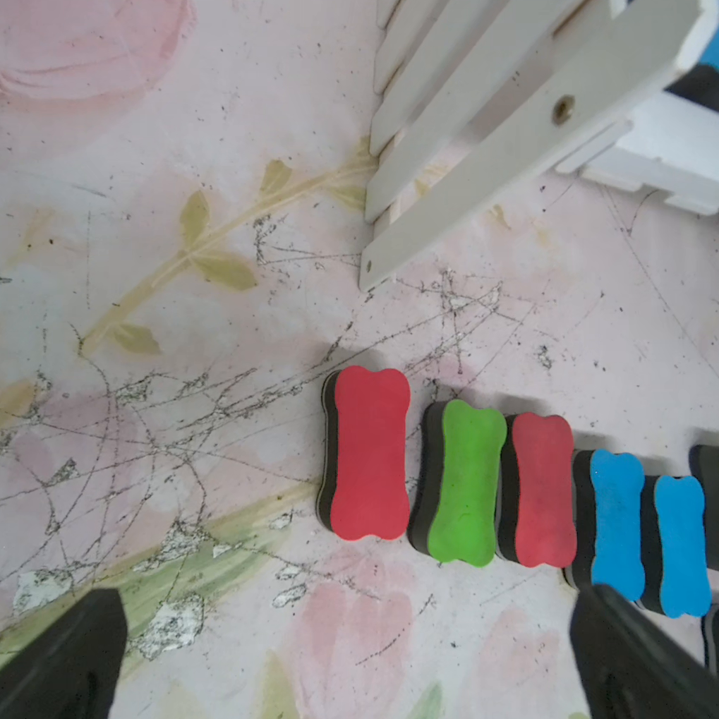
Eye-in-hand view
> Give me the side offset to the red-topped eraser @ <365, 499>, measured from the fingertips. Use metres.
0.007 m to the right
> If the end effector travels 0.2 m straight along where it's pointed, does it stop short of the red-topped eraser @ <365, 499>? True or false?
false
